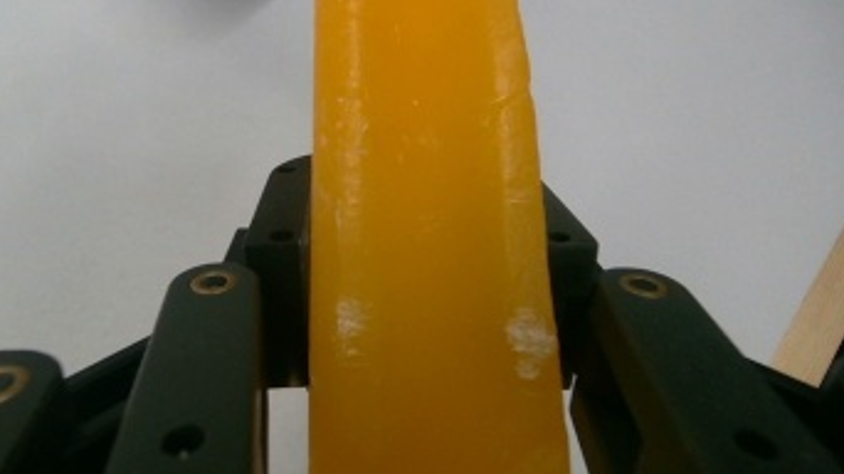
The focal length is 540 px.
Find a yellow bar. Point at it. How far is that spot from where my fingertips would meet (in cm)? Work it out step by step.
Where the fingertips would meet: pixel (386, 191), depth ≈ 10.8 cm
Yellow bar: pixel (438, 398), depth ≈ 7.0 cm
Ahead = object depth − fingertip depth = 7.0 − 10.8 = -3.8 cm
Right of the fingertips ≈ 0.5 cm
Down from the fingertips ≈ 2.9 cm
Straight-line distance = √(ahead² + right² + down²) = √((-3.8)² + 0.5² + 2.9²) = 4.8 cm
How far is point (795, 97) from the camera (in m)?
0.24
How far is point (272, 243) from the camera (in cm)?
8.3
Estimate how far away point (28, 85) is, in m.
0.21
